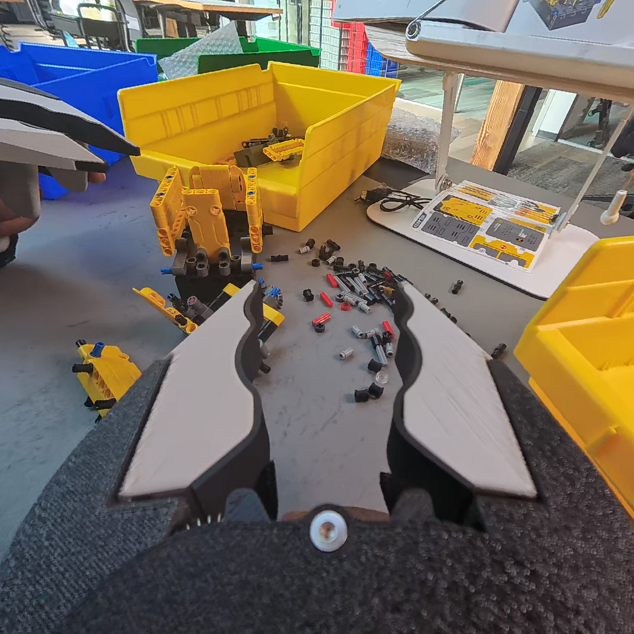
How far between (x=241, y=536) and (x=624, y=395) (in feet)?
0.868

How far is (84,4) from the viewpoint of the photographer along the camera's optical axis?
182.6 centimetres

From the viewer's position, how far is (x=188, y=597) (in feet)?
0.150

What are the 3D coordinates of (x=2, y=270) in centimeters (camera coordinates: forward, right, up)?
(29.2, -26.1, 3.9)

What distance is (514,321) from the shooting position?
0.261 meters

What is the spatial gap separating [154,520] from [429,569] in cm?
4.5

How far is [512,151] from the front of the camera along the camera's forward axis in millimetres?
1754

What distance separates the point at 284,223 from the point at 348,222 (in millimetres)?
74

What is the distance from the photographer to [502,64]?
9.66 inches

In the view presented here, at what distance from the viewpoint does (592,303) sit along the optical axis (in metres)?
0.179

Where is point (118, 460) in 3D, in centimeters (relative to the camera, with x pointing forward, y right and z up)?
(6.8, -3.9, -2.8)

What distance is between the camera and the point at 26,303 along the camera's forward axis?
10.39 inches

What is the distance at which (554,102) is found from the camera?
9.667ft

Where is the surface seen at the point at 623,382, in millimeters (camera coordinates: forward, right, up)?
(215, 208, -44)

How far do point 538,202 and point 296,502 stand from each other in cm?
46.5

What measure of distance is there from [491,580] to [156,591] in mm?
46

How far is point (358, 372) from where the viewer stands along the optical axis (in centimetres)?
22.3
